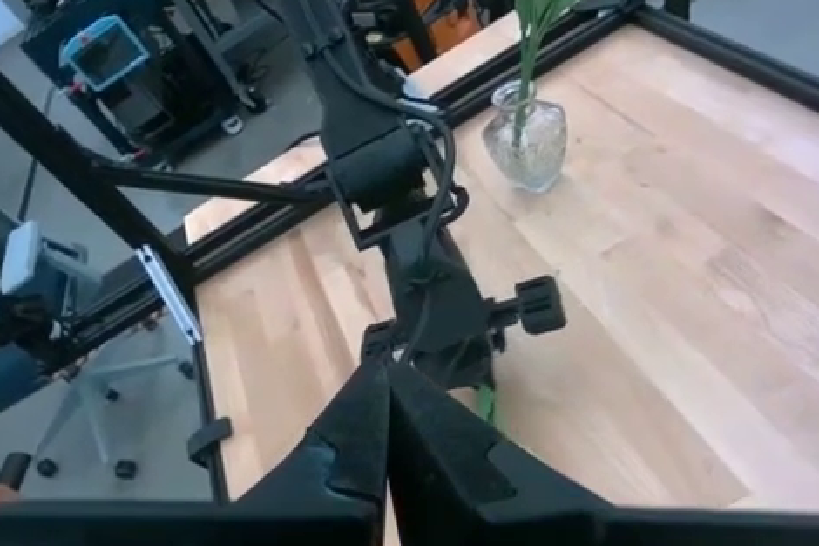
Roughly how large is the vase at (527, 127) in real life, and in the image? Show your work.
Physical size ≈ 10.4 cm
Opposite edges: (514, 184), (536, 94)
Apparent size = √((536 - 514)² + (184 - 94)²) = 93 px
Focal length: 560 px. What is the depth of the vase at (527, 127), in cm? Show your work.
Depth = focal length · physical size / apparent size = 560 · 10.4 / 93 = 62.6 cm
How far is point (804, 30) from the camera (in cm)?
170.2
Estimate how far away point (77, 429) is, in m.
2.091
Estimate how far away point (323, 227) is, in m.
0.805
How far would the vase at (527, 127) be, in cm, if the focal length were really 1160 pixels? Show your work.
Depth = focal length · physical size / apparent size = 1160 · 10.4 / 93 = 129.7 cm
